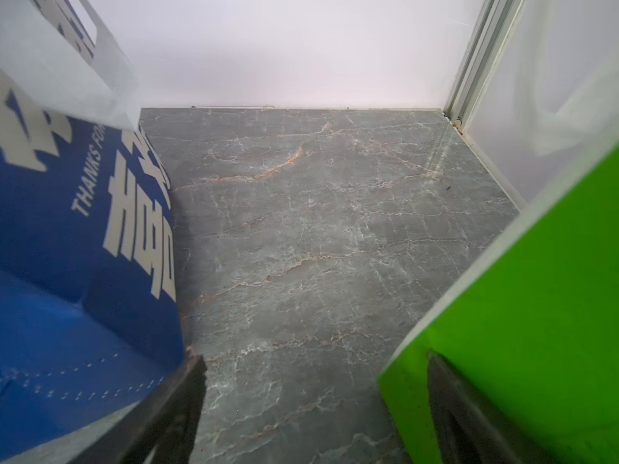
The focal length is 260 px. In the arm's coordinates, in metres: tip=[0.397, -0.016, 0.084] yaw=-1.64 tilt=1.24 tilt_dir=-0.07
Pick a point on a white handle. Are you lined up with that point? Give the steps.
White handle: pixel (14, 16)
Spot straight below the gripper: (313, 418)
Gap right in the picture ≈ -0.108 m
Gap up in the picture ≈ 0.080 m
Picture right, in the arm's axes = (cos(yaw), sin(yaw)) = (cos(-1.64), sin(-1.64)) = (-0.069, -0.998)
Picture up, in the arm's axes = (-sin(yaw), cos(yaw)) = (0.998, -0.069)
Move = gap right · picture right + gap up · picture up = -0.108 · (-0.069, -0.998) + 0.080 · (0.998, -0.069) = (0.087, 0.102) m
Target = tip + move = (0.397, -0.016) + (0.087, 0.102) = (0.484, 0.086) m
Distance to move = √(0.087² + 0.102²) = 0.134 m
Lined up (within 0.02 m)? 0.134 ≥ 0.02, so no
